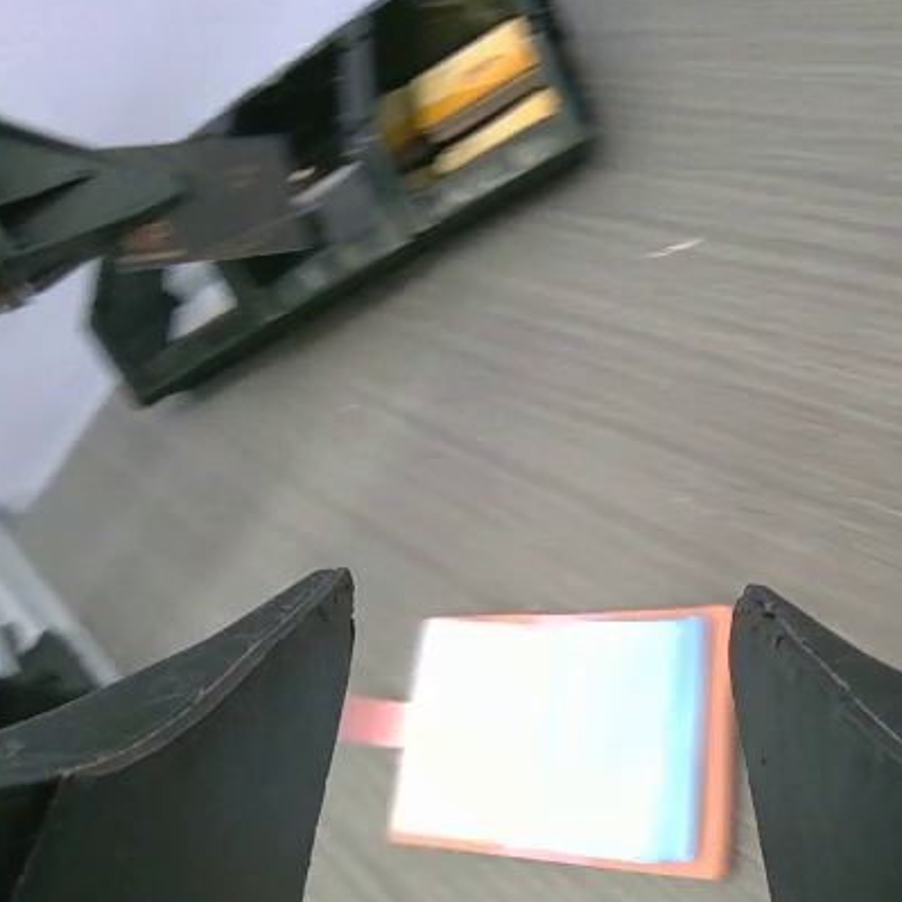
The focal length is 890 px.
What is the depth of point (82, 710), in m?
0.09
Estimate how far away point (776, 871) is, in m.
0.12
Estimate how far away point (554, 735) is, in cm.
37.3
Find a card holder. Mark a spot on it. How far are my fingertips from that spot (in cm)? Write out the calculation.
Where the fingertips would meet: pixel (536, 601), depth ≈ 14.9 cm
Card holder: pixel (564, 731), depth ≈ 37.1 cm
Ahead = object depth − fingertip depth = 37.1 − 14.9 = 22.2 cm
Right of the fingertips ≈ 0.8 cm
Down from the fingertips ≈ 8.1 cm
Straight-line distance = √(ahead² + right² + down²) = √(22.2² + 0.8² + 8.1²) = 23.6 cm
